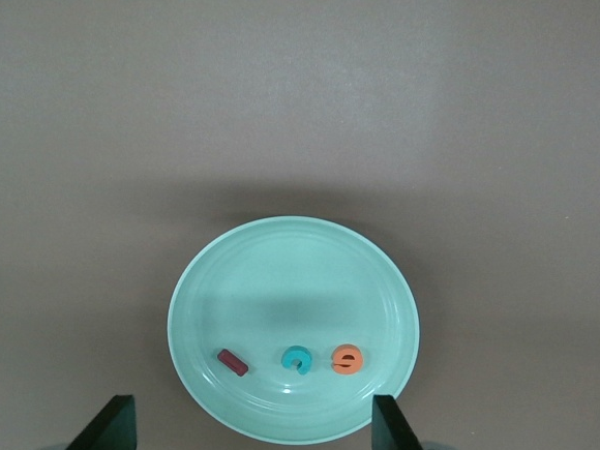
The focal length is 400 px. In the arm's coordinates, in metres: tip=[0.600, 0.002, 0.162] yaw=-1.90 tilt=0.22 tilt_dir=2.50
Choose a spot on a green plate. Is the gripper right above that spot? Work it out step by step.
Green plate: pixel (282, 282)
Spot straight below the gripper: (281, 269)
Error right in the image ~ 0.001 m
Error up in the image ~ -0.011 m
Image right, in the arm's axes = (cos(yaw), sin(yaw)) = (cos(-1.90), sin(-1.90)) = (-0.323, -0.946)
Image up, in the arm's axes = (-sin(yaw), cos(yaw)) = (0.946, -0.323)
Move = error right * image right + error up * image up = 0.001 * (-0.323, -0.946) + (-0.011) * (0.946, -0.323) = (-0.011, 0.003) m
Target = tip + move = (0.600, 0.002) + (-0.011, 0.003) = (0.589, 0.005) m
Length of the move = sqrt((-0.011)**2 + 0.003**2) = 0.011 m
Lined up (within 0.02 m)? 0.011 < 0.02, so yes
